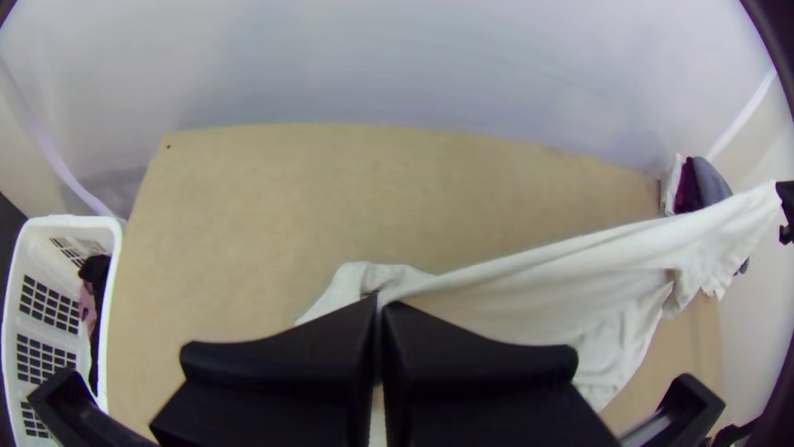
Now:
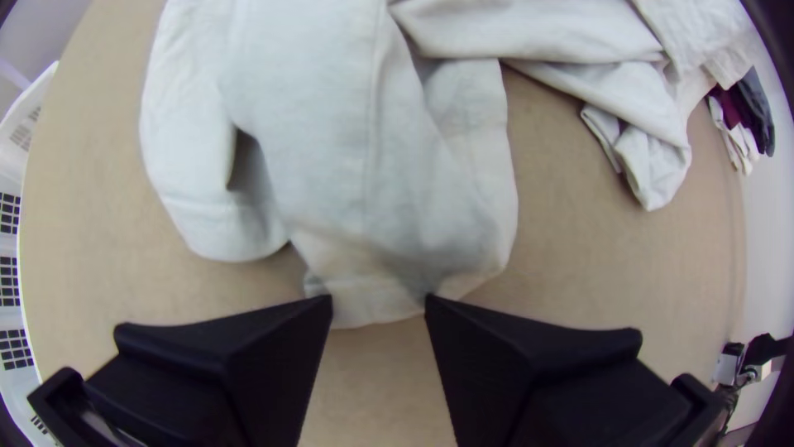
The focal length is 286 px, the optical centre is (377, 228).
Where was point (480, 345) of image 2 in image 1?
on the gripper
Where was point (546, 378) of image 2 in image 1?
on the gripper
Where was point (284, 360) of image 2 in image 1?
on the gripper
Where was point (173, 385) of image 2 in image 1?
on the gripper
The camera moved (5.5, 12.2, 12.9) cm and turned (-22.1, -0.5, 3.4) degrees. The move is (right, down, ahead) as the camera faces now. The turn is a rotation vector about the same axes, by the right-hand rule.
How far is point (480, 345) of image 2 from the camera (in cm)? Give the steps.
Match in image 1: it moves with the camera, so can't triangulate
Depth ≈ 6.3 cm
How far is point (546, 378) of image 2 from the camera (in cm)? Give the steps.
Match in image 1: it moves with the camera, so can't triangulate
Depth ≈ 3.9 cm
